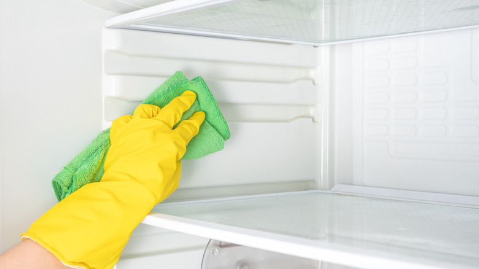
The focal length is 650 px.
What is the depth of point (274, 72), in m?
1.11
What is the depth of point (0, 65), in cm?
86.7
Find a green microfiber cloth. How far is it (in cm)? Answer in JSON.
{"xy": [159, 98], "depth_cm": 95.2}
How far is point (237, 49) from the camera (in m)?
1.06
